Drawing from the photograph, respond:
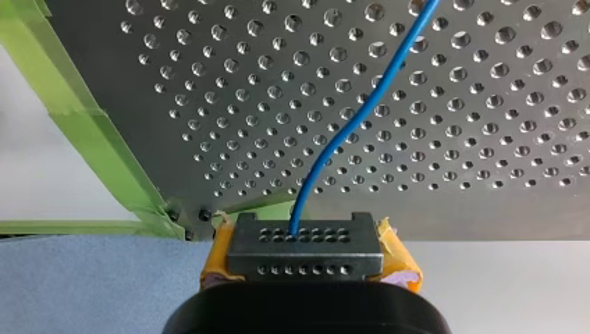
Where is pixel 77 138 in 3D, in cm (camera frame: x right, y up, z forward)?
(-15.6, 2.9, 30.0)

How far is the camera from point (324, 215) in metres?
0.332

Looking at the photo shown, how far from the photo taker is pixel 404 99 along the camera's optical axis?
23.8 centimetres

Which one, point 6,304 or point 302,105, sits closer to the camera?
point 302,105

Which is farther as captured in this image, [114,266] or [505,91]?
[114,266]

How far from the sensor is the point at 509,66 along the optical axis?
21.4 centimetres

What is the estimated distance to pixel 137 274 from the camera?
18.24 inches

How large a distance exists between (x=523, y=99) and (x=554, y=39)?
0.036 m

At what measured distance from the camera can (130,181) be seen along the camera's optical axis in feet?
1.086

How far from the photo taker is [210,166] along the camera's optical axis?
0.305m

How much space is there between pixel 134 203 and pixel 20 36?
0.155 m

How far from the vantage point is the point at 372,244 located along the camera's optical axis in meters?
0.108

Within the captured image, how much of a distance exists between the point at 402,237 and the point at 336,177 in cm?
8.8

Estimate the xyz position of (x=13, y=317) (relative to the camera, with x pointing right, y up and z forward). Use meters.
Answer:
(-0.339, -0.166, 0.500)

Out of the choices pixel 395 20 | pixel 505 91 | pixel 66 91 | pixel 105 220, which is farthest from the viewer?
pixel 105 220

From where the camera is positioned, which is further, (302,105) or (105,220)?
(105,220)

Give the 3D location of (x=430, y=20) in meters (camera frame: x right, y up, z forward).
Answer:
(0.064, 0.076, 0.201)

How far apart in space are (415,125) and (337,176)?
6.7 cm

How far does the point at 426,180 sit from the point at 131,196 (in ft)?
0.767

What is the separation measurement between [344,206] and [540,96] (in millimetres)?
148

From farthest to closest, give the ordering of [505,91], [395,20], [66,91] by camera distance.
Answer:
[66,91], [505,91], [395,20]

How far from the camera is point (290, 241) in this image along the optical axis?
11.1 centimetres

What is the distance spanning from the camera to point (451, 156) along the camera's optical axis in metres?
0.269
